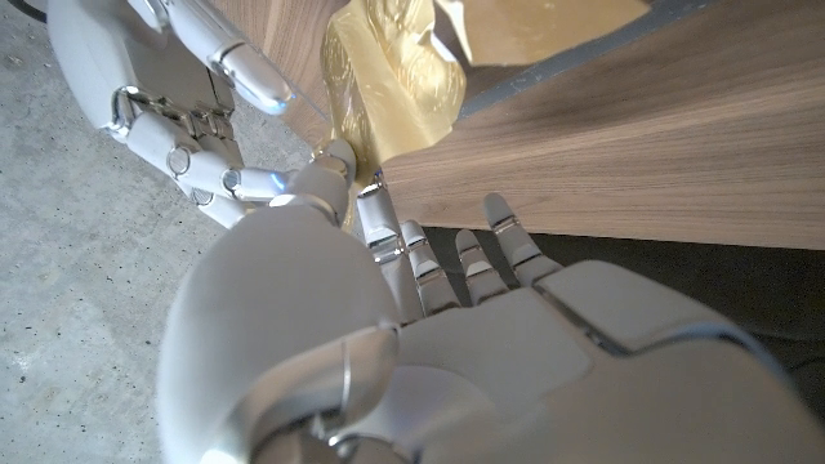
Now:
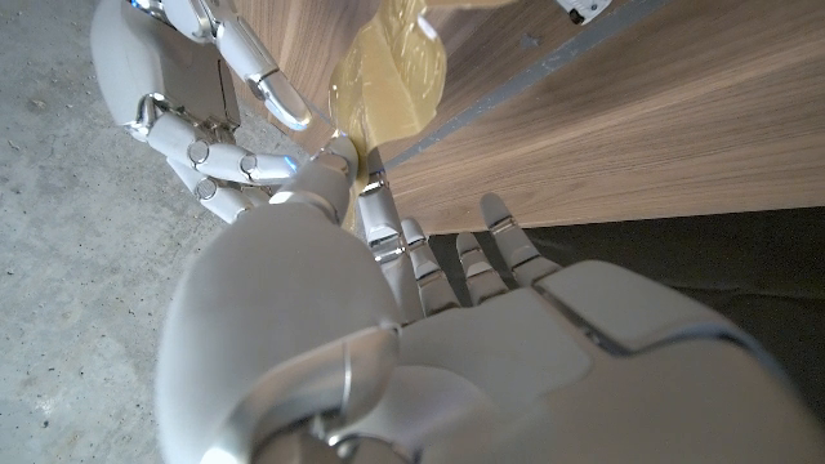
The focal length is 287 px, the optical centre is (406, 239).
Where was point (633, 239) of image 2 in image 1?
[591, 254]
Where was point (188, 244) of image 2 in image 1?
[169, 215]
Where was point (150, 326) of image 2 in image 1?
[128, 293]
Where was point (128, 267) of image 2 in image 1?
[107, 234]
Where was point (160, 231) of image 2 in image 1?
[140, 201]
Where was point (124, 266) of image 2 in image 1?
[103, 233]
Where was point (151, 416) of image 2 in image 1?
[128, 379]
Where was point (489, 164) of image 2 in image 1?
[464, 168]
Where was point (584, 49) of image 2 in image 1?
[548, 76]
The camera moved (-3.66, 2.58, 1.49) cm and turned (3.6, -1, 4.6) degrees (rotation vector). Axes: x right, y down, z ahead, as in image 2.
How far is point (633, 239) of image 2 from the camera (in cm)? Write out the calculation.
Match in image 1: (591, 254)
Lens distortion: small
Without the rotation = (591, 254) rotated by (-3.6, 1, -4.6) degrees = (600, 257)
Parallax in x = 600 - 633 = -33 px
Pixels from centre = 600 - 406 = 194 px
Depth = (focal length * move right - pixels from centre * move ahead) / parallax = (287 * (-3.66) - 194 * 1.49) / (-33) = (-1050.42 - 289.06) / (-33) = -1339.48 / (-33) = 40.6 cm
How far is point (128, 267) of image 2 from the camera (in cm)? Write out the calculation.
Match in image 1: (107, 234)
Lens distortion: small
Without the rotation = (107, 234) rotated by (-3.6, 1, -4.6) degrees = (118, 275)
Parallax in x = 118 - 128 = -10 px
Pixels from centre = 118 - 406 = -288 px
Depth = (focal length * move right - pixels from centre * move ahead) / parallax = (287 * (-3.66) - (-288) * 1.49) / (-10) = (-1050.42 - (-429.12)) / (-10) = -621.3 / (-10) = 62.1 cm
